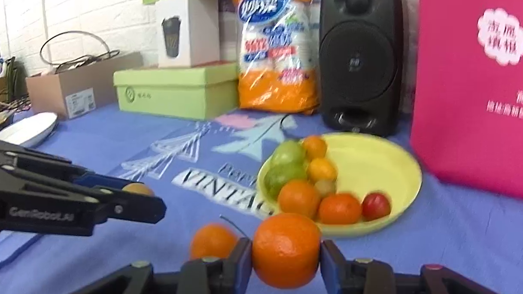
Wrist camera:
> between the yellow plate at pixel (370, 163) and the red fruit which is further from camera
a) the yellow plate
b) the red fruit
a)
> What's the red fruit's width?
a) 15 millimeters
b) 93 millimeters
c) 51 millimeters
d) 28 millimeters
d)
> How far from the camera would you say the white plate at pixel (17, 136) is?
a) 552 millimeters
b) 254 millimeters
a)
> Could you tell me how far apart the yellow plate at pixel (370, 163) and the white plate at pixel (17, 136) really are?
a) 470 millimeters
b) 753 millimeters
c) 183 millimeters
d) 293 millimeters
b)
